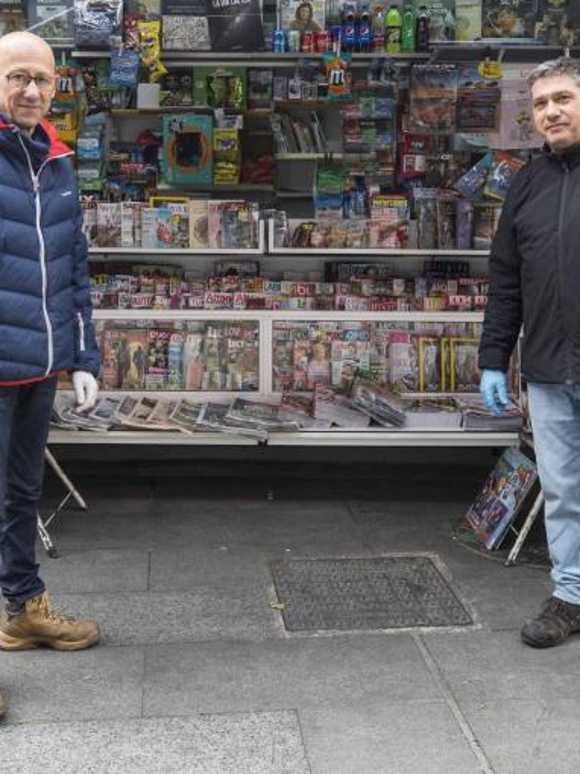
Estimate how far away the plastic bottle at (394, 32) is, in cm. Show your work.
Edges: (393, 5), (393, 53)
Physical size ≈ 25.8 cm
Size in pixels = 53 - 5 = 48 px
Focal length ≈ 930 px
Distance = focal length * physical size / size in pixels = 930 * 25.8 / 48 = 499.9 cm
